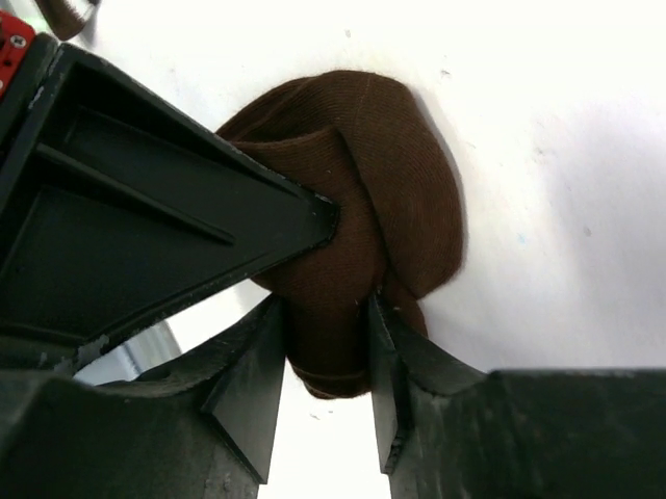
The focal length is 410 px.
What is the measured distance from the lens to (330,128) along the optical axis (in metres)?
0.120

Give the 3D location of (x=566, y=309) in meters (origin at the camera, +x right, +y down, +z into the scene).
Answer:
(0.066, 0.018, 0.119)

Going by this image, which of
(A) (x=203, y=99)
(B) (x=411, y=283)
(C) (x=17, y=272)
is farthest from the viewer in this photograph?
(A) (x=203, y=99)

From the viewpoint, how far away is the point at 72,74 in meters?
0.083

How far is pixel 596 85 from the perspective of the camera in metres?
0.097

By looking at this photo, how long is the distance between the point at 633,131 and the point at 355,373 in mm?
104

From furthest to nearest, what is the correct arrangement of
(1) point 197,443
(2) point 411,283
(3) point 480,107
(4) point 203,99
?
(4) point 203,99 → (2) point 411,283 → (3) point 480,107 → (1) point 197,443

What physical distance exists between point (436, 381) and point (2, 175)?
87 mm

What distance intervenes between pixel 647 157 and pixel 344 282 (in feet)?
0.280

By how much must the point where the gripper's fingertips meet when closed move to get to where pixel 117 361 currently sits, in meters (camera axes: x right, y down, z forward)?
(-0.192, 0.082, 0.207)

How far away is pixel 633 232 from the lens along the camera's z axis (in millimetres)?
103

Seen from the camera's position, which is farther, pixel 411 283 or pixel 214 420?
pixel 411 283

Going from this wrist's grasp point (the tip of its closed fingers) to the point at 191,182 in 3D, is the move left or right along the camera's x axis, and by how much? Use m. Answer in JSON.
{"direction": "left", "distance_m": 0.034}

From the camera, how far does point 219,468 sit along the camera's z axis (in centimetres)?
7.3

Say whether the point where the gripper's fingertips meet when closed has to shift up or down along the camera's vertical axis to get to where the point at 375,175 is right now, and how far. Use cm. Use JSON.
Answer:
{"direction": "up", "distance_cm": 4.0}

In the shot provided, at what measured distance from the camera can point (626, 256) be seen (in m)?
0.105

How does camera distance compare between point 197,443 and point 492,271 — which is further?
point 492,271

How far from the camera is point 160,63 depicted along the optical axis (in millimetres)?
190

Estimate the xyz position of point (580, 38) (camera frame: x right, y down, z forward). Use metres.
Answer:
(0.057, -0.050, 0.096)

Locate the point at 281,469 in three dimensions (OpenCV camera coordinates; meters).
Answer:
(-0.038, 0.140, 0.257)

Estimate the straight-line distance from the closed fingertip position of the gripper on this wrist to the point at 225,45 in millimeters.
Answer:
108

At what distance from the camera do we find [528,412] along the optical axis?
0.032 metres

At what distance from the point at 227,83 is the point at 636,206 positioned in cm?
15.0

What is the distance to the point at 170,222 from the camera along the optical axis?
0.102m

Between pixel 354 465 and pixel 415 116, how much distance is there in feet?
0.574

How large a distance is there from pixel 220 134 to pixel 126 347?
0.892 ft

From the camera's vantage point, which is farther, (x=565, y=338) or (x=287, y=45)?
(x=287, y=45)
